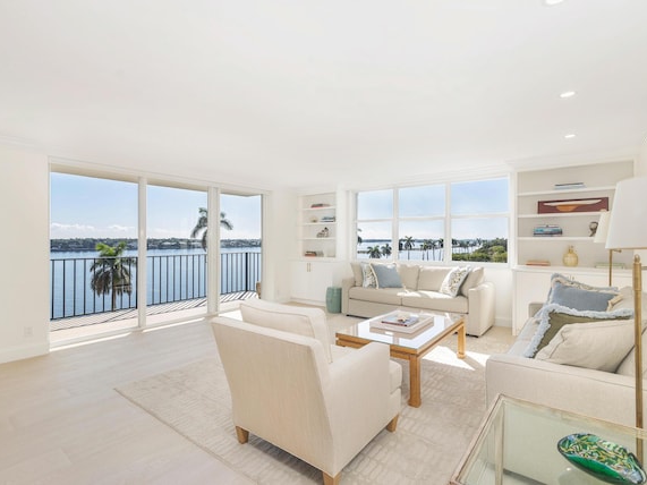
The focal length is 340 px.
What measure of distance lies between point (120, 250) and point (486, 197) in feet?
17.8

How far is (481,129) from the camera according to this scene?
3321 millimetres

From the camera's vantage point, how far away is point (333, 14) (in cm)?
163

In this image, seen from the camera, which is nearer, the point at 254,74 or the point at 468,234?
the point at 254,74

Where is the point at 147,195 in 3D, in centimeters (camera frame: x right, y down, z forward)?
(-252, -67, 480)

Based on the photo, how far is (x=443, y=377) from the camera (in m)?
3.09

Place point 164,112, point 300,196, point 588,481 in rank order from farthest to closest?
point 300,196 → point 164,112 → point 588,481

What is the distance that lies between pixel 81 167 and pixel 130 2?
3.33 metres

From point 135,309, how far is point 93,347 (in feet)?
4.44

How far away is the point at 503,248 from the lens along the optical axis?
5213mm

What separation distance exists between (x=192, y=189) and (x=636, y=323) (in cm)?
534

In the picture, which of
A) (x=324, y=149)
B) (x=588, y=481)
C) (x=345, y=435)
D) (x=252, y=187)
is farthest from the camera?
(x=252, y=187)

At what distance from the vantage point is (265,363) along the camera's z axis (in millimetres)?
1721

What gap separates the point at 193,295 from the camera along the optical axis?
589cm

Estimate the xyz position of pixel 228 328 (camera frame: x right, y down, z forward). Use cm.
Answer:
(-52, 47, 184)

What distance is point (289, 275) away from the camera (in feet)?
22.8

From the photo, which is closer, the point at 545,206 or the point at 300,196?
the point at 545,206

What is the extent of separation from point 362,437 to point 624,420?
1.19m

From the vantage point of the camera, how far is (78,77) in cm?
218

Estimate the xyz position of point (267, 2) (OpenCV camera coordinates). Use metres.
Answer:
(-0.26, -1.10, 1.55)

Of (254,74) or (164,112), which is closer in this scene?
(254,74)

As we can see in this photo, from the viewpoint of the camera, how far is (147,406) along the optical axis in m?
2.55

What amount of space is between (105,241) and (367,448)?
4.17 m
